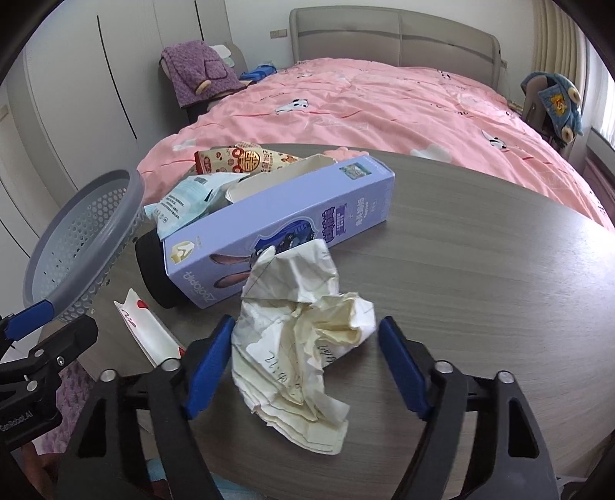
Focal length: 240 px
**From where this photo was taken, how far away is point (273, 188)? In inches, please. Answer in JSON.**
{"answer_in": 5.5}

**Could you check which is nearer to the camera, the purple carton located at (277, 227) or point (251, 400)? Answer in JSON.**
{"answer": "point (251, 400)"}

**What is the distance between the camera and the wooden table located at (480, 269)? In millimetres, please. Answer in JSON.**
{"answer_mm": 139}

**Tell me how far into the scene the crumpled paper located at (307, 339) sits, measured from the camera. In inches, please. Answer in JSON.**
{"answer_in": 3.7}

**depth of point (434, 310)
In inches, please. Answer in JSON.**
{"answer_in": 5.0}

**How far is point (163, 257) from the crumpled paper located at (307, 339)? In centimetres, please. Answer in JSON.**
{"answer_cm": 9.9}

